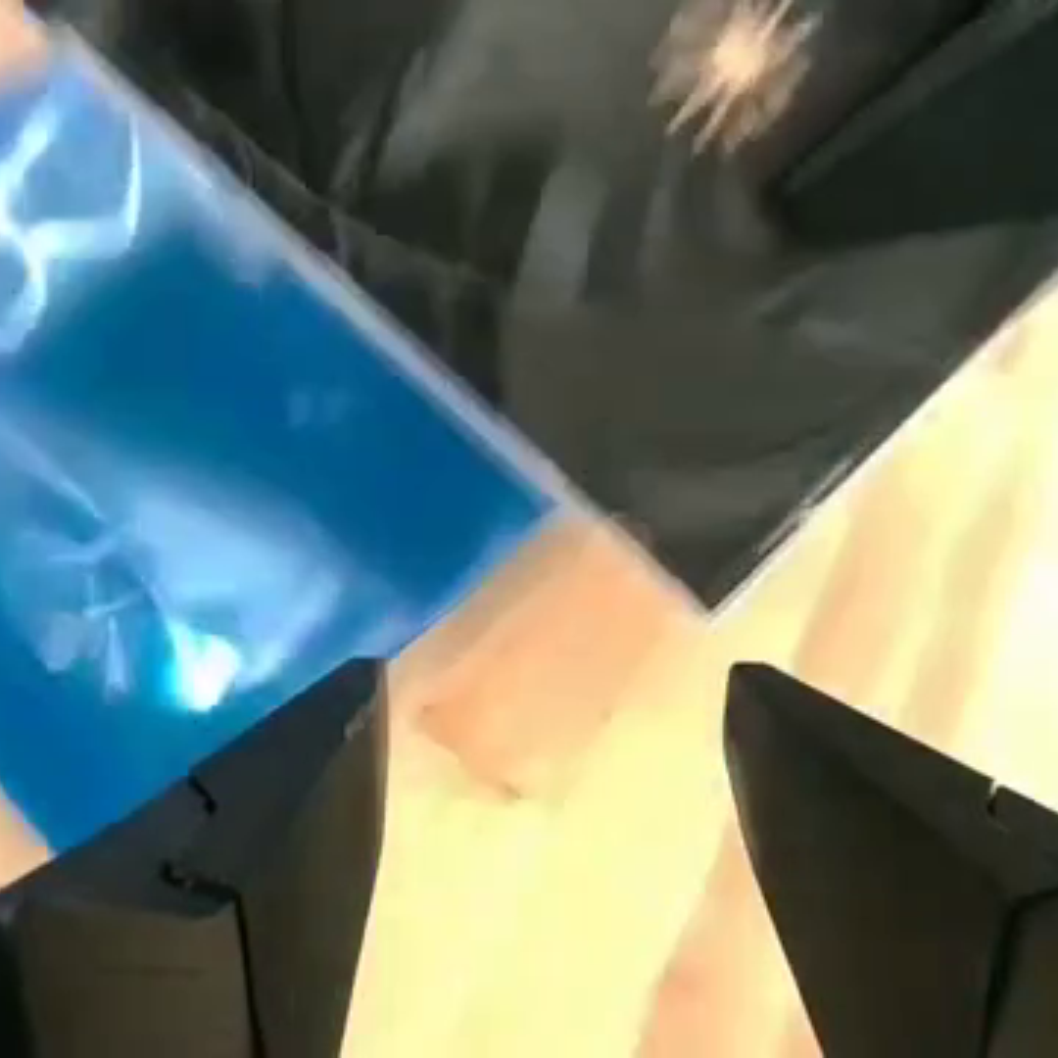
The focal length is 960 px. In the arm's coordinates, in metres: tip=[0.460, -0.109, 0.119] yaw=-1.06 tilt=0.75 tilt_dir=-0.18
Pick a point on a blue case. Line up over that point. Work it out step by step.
Blue case: at (89, 504)
Where the gripper would land: (241, 720)
Offset right in the image ~ -0.036 m
Offset up in the image ~ 0.046 m
Image right, in the arm's axes = (cos(yaw), sin(yaw)) = (cos(-1.06), sin(-1.06)) = (0.489, -0.872)
Image up, in the arm's axes = (-sin(yaw), cos(yaw)) = (0.872, 0.489)
Move = offset right * image right + offset up * image up = -0.036 * (0.489, -0.872) + 0.046 * (0.872, 0.489) = (0.023, 0.054) m
Target = tip + move = (0.460, -0.109) + (0.023, 0.054) = (0.483, -0.055) m
Length of the move = sqrt(0.023**2 + 0.054**2) = 0.059 m
Lined up before the move (within 0.02 m)? 0.059 >= 0.02, so no
